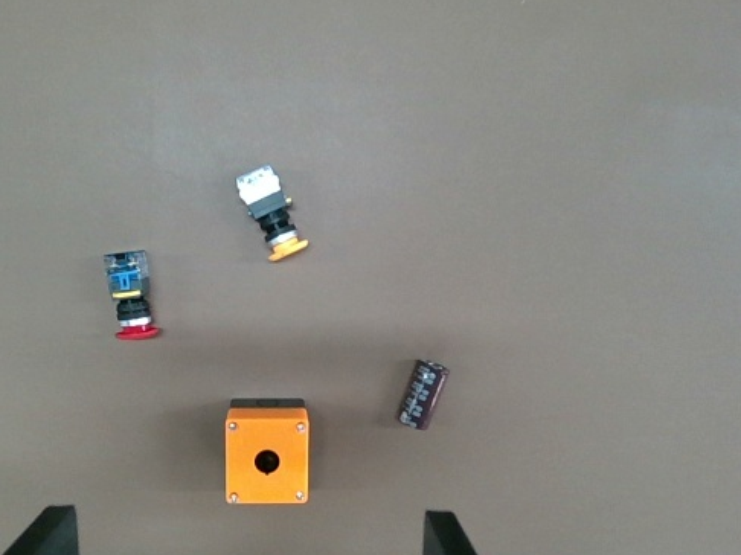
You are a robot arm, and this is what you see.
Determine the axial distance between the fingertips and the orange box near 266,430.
Approximately 0.339m.
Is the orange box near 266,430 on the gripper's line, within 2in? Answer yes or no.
no
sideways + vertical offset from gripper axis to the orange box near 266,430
0.011m to the left, 0.084m down.
